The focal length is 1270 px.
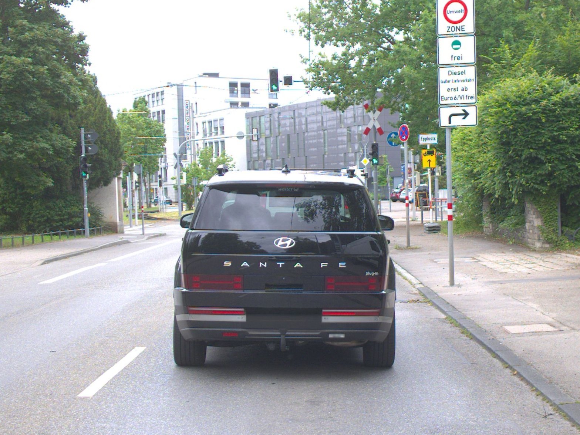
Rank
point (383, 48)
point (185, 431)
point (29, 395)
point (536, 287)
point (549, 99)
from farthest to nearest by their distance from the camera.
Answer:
point (383, 48) > point (549, 99) > point (536, 287) > point (29, 395) > point (185, 431)

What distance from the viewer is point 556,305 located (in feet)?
52.0

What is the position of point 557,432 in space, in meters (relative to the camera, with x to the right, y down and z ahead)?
(1.72, 1.37, 8.15)

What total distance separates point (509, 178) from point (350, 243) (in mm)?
19184

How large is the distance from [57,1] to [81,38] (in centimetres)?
201

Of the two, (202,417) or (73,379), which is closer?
(202,417)

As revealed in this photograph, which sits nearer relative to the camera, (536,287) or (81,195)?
(536,287)

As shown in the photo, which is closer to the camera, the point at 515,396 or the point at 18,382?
the point at 515,396

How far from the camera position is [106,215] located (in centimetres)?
5497

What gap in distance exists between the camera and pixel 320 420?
849 centimetres

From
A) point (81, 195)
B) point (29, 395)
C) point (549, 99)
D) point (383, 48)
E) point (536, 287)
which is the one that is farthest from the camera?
point (81, 195)

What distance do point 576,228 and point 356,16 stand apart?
17.9 meters

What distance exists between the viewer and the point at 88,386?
32.5ft

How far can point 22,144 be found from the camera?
4071 centimetres

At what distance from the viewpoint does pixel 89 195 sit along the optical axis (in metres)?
54.9

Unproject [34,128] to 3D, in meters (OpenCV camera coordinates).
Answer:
(-8.34, -2.90, 41.44)

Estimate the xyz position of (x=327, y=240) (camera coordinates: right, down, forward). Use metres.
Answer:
(0.28, 0.18, 9.70)

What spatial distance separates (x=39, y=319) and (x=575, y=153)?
1510 centimetres

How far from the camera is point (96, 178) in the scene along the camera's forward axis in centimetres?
4982

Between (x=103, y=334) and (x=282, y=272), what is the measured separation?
165 inches

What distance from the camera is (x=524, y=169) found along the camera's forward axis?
27737 millimetres

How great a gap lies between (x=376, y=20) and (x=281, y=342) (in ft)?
116

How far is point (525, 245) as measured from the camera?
29.8 meters
